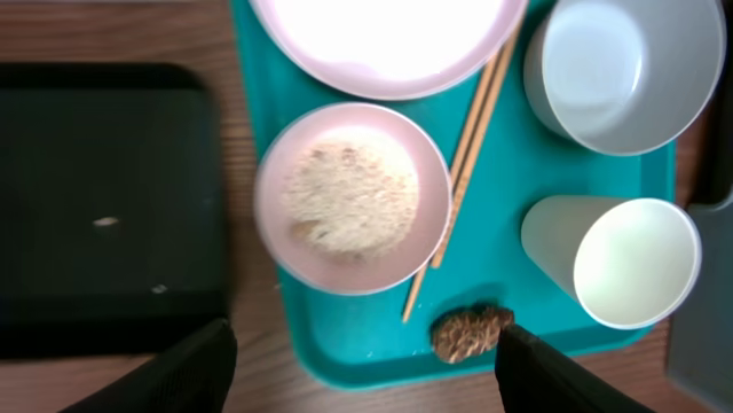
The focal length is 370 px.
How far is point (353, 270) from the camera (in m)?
0.263
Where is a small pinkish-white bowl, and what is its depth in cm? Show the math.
Position in the image: (364, 277)
Endpoints: (255, 199), (450, 199)
Span in the image = 450 - 255 = 195 px
Actual span ≈ 13.0 cm
Distance = focal length · actual span / span in the image = 370 · 13.0 / 195 = 24.7 cm
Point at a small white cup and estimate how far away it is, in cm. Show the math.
Position in the image: (614, 247)
Endpoints: (608, 326), (613, 198)
Span in the image = √((613 - 608)² + (326 - 198)²) = 128 px
Actual span ≈ 7.6 cm
Distance = focal length · actual span / span in the image = 370 · 7.6 / 128 = 22.0 cm
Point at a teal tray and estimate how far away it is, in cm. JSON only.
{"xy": [362, 351], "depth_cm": 30.3}
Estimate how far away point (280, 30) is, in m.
0.242
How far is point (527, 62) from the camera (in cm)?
25.9
